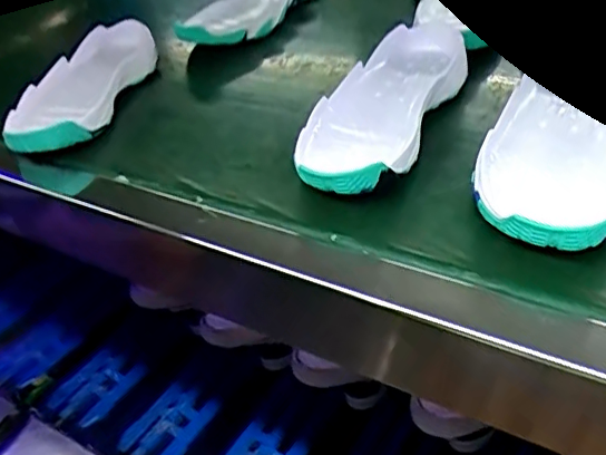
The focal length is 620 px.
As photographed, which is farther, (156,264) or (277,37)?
(156,264)

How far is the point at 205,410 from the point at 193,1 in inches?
23.39

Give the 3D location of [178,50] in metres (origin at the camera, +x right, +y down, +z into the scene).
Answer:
(-0.146, -0.208, 0.731)

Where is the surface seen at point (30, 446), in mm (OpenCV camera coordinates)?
(-350, 281, 799)

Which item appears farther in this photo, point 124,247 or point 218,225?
point 124,247

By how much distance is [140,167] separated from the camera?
0.55 m

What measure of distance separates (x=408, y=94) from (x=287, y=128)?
0.11m

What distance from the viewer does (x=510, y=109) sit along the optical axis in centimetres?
47.9

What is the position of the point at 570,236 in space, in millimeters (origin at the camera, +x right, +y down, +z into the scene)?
(156, 5, 361)

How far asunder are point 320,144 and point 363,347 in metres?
0.53

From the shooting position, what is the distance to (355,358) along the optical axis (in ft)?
3.11

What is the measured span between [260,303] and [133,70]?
376 mm

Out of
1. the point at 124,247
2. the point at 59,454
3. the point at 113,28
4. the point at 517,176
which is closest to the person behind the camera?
the point at 517,176

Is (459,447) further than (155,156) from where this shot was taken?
Yes

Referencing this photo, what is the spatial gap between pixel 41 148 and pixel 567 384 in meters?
0.62

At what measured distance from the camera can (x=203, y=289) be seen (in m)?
0.96

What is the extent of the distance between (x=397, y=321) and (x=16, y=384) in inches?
23.22

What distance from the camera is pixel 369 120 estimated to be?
513 millimetres

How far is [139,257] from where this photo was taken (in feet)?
4.26

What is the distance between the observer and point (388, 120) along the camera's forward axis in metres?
0.52

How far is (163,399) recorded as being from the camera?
0.88 m

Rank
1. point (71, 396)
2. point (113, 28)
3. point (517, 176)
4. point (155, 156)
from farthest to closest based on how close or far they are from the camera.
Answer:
point (71, 396) → point (113, 28) → point (155, 156) → point (517, 176)

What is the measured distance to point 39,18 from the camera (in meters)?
1.30
